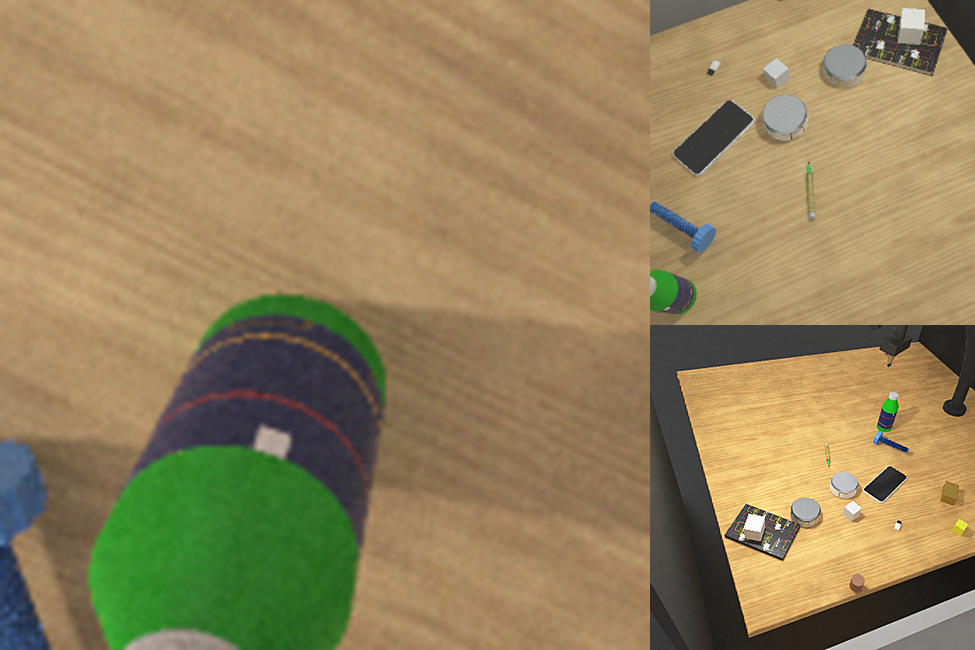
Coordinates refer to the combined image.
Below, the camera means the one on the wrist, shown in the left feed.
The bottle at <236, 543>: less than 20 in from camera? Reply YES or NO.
YES.

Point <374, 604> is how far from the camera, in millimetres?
366 mm.

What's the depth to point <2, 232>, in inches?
13.0 in.

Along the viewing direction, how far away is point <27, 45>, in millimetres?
308 mm.

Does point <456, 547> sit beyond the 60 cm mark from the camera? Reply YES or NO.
NO.

